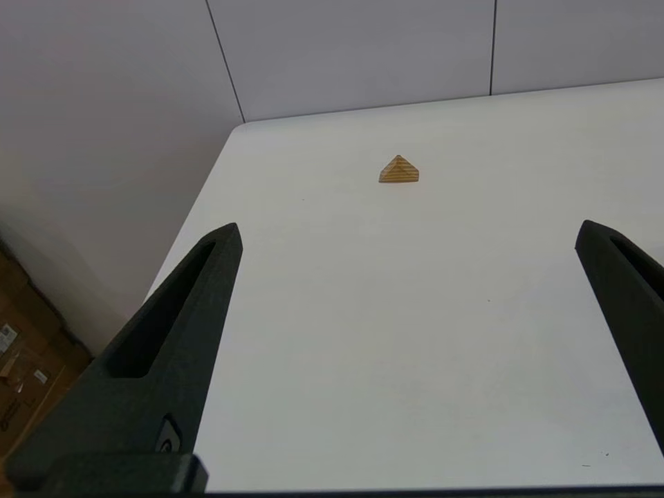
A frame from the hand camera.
When you look at this picture and think about how far things are from the camera, which would you say is nearer, the surface at (344, 291) or the surface at (250, 449)? Format: JSON
Answer: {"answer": "surface at (250, 449)"}
how far away is the surface at (261, 421) from the camera in this shot
Report lengths in cm. Format: JSON
Answer: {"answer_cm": 32.9}
the depth at the surface at (415, 449) (cm)? Format: JSON
Answer: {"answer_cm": 29.1}
Depth estimate for the surface at (485, 382), please. Report lengths in cm. Format: JSON
Answer: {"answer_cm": 31.7}
How far away from the viewer does the surface at (345, 100) sit (cm)? Format: JSON
Answer: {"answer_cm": 71.6}
